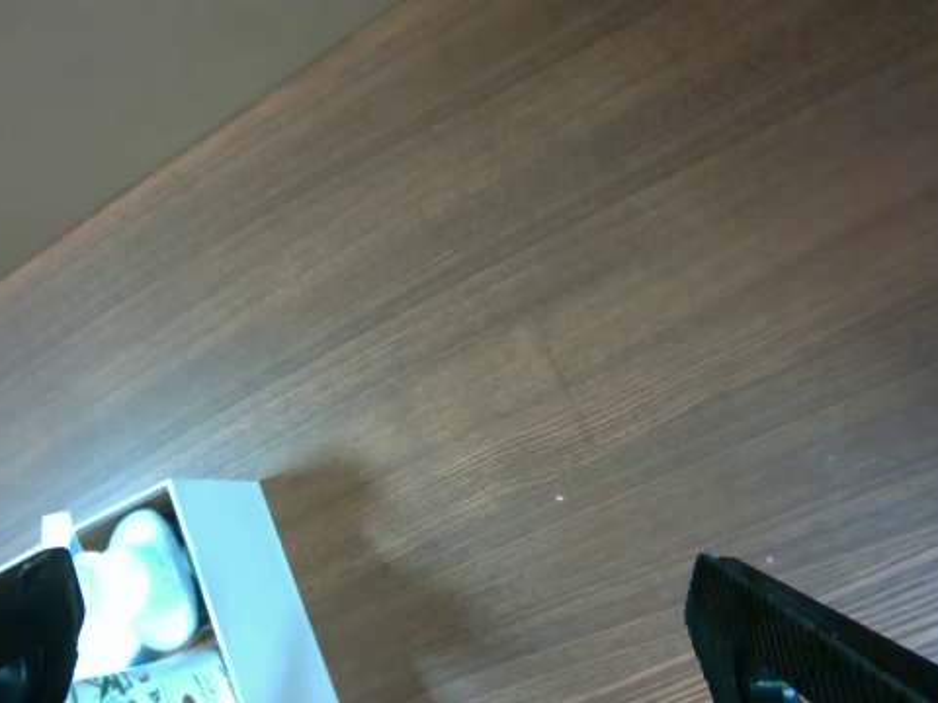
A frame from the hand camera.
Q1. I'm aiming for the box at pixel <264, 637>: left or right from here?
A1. left

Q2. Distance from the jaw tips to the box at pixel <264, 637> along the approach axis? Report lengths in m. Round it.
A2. 0.20m

